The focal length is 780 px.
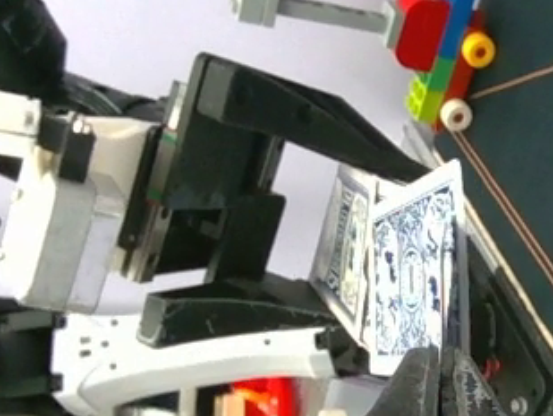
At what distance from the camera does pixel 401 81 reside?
81.2 centimetres

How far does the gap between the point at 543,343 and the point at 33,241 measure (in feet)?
1.340

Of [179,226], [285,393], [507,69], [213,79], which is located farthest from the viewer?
[285,393]

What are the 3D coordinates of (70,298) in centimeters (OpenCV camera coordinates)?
(-6.4, 2.9, 26.6)

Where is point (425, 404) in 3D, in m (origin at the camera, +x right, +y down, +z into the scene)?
(0.020, 0.027, 0.103)

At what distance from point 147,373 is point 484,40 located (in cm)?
38.4

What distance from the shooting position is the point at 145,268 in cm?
32.1

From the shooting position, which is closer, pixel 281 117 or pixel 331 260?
pixel 281 117

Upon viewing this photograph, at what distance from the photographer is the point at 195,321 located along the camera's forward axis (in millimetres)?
325

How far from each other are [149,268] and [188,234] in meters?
0.027

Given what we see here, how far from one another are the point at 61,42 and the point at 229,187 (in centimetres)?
9.3

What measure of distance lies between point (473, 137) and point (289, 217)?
0.866 ft

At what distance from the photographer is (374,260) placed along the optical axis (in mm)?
291

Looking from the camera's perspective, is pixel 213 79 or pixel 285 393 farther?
pixel 285 393

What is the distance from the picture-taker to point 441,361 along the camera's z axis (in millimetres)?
126

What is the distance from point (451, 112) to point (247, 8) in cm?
20.1

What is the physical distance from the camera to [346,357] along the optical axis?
568 millimetres

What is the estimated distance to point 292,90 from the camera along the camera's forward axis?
0.321 meters

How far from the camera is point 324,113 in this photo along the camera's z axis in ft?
1.072

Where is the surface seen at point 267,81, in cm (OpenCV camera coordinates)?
(-0.2, -4.8, 31.0)

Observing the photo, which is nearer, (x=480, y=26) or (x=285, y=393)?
(x=480, y=26)

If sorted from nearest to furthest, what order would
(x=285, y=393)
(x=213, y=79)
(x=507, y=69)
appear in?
(x=213, y=79) < (x=507, y=69) < (x=285, y=393)

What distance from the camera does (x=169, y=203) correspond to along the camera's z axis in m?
0.313
